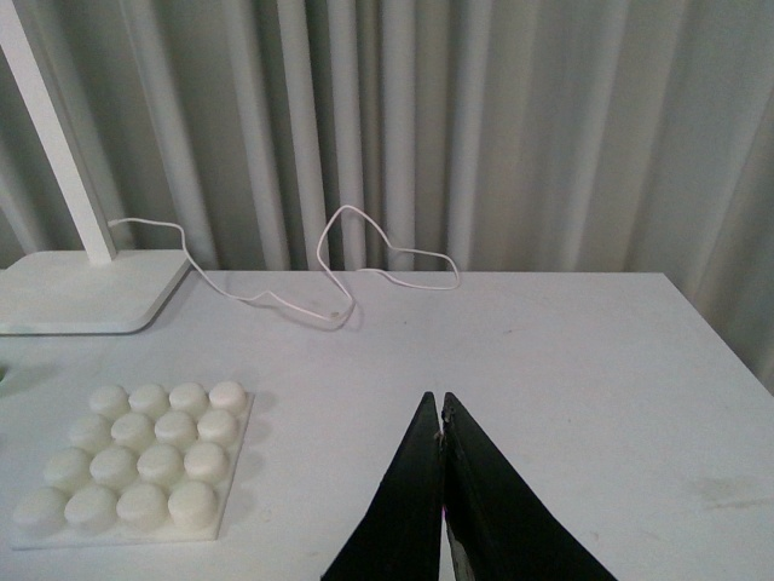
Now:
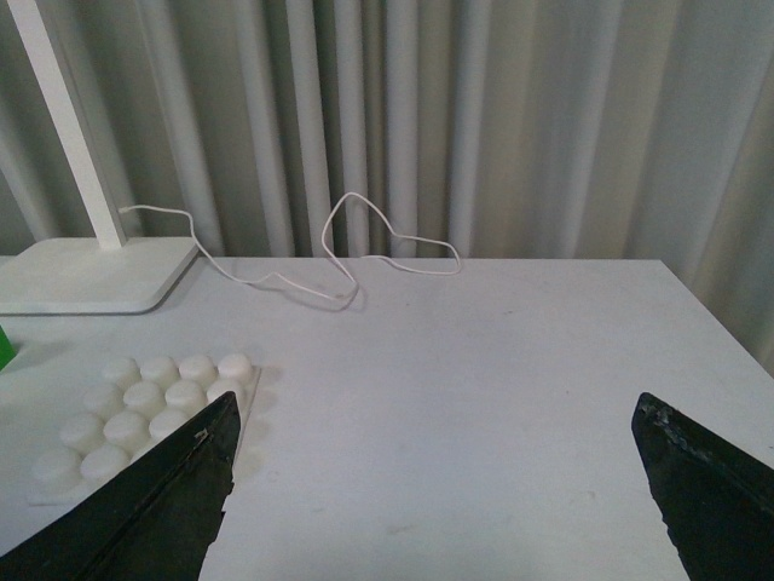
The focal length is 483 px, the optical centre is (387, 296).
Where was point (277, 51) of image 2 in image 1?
[269, 60]
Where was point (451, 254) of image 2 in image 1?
[450, 268]
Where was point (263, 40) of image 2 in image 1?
[254, 50]
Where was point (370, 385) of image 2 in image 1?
[367, 413]
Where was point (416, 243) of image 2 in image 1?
[414, 256]
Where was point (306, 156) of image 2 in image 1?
[300, 168]
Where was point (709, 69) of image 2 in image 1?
[715, 79]
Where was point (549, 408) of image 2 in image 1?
[551, 438]
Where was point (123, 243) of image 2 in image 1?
[113, 257]
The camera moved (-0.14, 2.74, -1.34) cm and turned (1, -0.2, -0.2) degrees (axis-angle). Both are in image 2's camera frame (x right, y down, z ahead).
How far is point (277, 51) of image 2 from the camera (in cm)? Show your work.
Match in image 1: (269, 60)
Lens distortion: small
Without the rotation = (269, 60) rotated by (-1, 0.2, 0.2) degrees = (273, 70)
Disparity in y = 70 - 51 = 19 px
Pixels from centre = 70 - 296 = -226 px
Depth = (focal length * move down - pixels from centre * move ahead) / disparity = (483 * 2.74 - (-226) * (-1.34)) / 19 = (1323.42 - 302.84) / 19 = 1020.58 / 19 = 53.7 cm
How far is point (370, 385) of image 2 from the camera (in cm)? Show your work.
Match in image 1: (367, 413)
Lens distortion: small
Without the rotation = (367, 413) rotated by (-1, 0.2, 0.2) degrees = (368, 422)
Disparity in y = 422 - 385 = 37 px
Pixels from centre = 422 - 296 = 126 px
Depth = (focal length * move down - pixels from centre * move ahead) / disparity = (483 * 2.74 - 126 * (-1.34)) / 37 = (1323.42 - (-168.84)) / 37 = 1492.26 / 37 = 40.3 cm
